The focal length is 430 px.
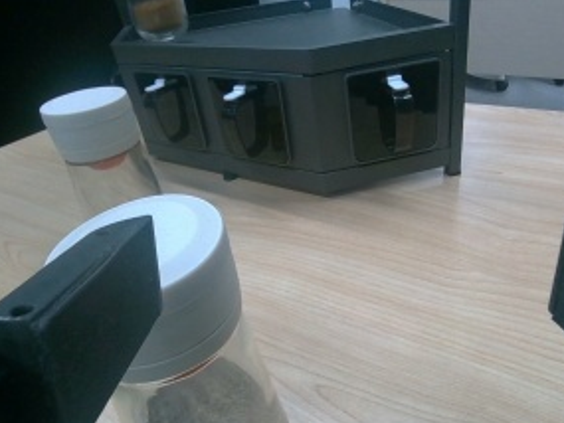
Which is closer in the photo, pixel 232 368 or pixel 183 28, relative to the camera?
pixel 232 368

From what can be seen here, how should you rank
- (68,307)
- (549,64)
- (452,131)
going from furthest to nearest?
(549,64) > (452,131) > (68,307)

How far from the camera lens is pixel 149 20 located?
1.678 feet

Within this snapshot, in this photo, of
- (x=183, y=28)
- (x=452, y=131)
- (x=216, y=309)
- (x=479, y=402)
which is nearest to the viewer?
(x=216, y=309)

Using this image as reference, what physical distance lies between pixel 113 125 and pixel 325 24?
0.355 m

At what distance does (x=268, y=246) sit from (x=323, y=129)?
0.122 metres

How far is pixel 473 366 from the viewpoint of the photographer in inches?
10.24

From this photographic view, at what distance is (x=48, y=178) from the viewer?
1.971ft

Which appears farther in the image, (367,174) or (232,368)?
(367,174)

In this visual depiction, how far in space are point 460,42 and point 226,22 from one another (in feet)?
1.275

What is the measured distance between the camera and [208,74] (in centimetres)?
45.4

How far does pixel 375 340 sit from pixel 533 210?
212 millimetres

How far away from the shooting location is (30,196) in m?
0.560

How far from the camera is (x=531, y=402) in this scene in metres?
0.235

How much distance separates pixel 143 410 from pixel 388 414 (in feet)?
0.482

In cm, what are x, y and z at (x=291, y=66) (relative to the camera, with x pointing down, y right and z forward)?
(-13.1, 1.0, 38.7)

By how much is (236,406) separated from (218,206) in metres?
0.313

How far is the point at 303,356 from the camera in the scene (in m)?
0.290

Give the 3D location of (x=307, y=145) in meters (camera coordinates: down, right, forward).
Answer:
(-0.066, 0.026, 0.426)

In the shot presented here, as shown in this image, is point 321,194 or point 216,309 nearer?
point 216,309

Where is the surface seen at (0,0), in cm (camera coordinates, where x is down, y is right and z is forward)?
(-54.3, -71.8, 115.0)

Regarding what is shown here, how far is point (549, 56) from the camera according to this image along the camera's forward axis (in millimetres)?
1412

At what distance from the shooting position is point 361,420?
0.245 meters
